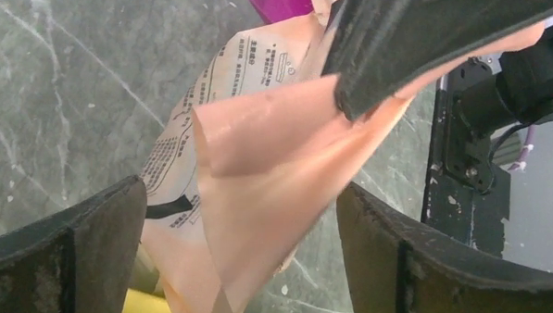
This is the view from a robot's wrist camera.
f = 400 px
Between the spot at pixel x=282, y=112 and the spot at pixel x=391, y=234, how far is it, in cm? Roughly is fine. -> About 4 centimeters apart.
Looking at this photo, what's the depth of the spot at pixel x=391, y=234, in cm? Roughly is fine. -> It's about 9 centimeters away.
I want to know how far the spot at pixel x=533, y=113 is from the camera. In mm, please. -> Looks like 428 millimeters.
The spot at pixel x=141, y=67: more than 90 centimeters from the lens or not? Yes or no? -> No
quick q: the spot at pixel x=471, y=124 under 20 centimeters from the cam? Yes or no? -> No
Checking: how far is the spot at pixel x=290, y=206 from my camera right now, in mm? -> Depth: 109 millimeters.
